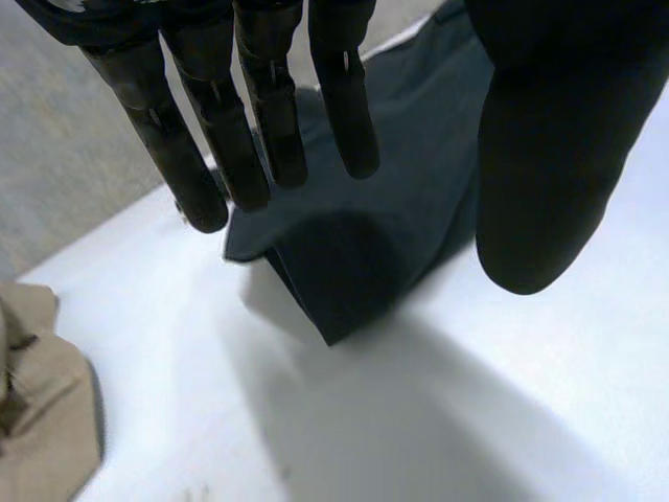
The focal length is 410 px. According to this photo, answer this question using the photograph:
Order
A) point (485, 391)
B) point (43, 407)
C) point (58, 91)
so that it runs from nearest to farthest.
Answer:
point (485, 391)
point (43, 407)
point (58, 91)

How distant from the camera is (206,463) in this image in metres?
0.190

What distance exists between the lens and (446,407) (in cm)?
16.5

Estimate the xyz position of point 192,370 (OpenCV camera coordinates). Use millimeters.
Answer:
(-85, 69, 244)

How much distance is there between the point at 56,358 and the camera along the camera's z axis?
292 millimetres

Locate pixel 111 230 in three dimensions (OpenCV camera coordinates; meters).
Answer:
(-0.307, -0.033, 0.559)

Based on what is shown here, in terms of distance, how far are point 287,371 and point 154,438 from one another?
0.267 feet

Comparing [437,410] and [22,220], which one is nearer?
[437,410]

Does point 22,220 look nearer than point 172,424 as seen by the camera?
No

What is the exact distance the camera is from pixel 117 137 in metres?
0.614

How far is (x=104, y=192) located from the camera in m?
0.633

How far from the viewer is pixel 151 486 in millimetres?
194

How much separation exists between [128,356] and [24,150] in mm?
459

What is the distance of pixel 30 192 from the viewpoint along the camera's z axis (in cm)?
59.0

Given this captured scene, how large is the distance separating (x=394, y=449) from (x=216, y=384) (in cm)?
11.1

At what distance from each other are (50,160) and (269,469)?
0.607m

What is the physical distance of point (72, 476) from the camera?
0.216 meters
